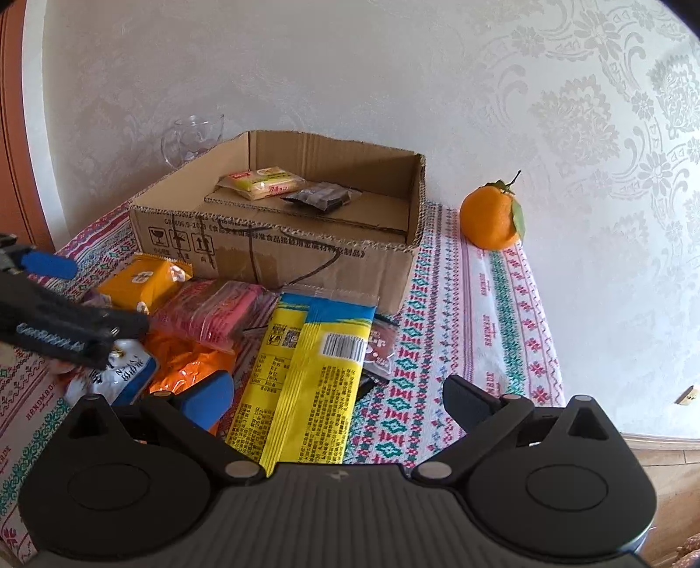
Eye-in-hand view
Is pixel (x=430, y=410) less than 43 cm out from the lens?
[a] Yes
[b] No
[a] Yes
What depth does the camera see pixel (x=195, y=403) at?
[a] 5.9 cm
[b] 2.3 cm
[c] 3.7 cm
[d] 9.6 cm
[d] 9.6 cm
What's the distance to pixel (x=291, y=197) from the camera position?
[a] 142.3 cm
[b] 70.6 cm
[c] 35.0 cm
[c] 35.0 cm
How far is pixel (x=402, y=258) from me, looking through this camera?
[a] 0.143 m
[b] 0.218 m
[b] 0.218 m
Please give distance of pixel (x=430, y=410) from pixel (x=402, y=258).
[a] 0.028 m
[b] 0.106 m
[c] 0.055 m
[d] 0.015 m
[b] 0.106 m
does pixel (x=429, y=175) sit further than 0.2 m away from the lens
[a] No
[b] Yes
[b] Yes
